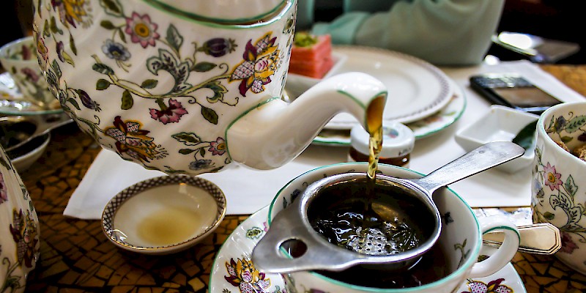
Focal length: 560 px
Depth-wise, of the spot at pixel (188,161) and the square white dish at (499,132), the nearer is the spot at pixel (188,161).
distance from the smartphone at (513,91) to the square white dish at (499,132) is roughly 3.0 inches
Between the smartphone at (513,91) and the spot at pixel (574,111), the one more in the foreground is the spot at pixel (574,111).
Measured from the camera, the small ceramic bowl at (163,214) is 15.1 inches away.
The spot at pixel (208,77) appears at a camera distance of 11.9 inches.
